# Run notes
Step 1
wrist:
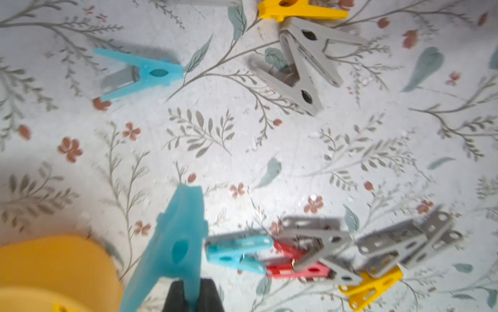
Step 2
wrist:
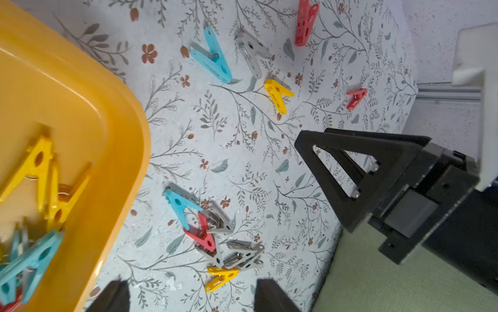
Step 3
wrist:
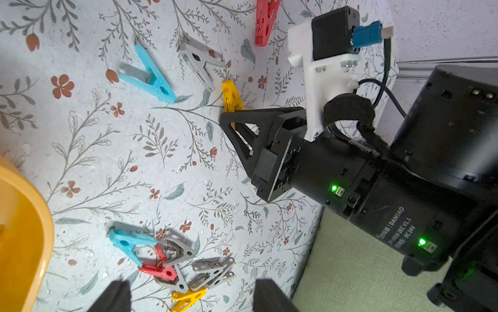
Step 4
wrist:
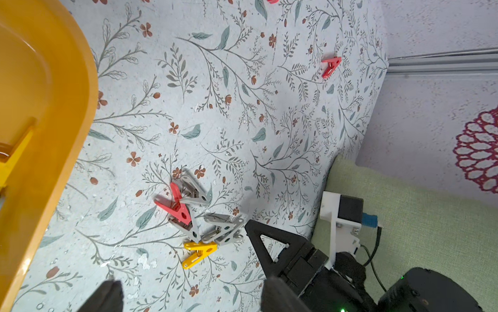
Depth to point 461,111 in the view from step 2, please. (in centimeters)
74.5

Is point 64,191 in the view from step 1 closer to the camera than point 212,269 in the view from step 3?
Yes

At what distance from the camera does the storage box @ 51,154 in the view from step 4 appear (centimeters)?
13.0

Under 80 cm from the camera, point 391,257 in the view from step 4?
Yes

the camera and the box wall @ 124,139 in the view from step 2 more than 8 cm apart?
Yes

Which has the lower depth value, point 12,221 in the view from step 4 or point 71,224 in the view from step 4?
point 12,221 in the view from step 4

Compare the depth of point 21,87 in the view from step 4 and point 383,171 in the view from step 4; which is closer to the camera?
point 21,87 in the view from step 4

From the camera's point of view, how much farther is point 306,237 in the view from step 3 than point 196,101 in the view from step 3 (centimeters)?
32.9

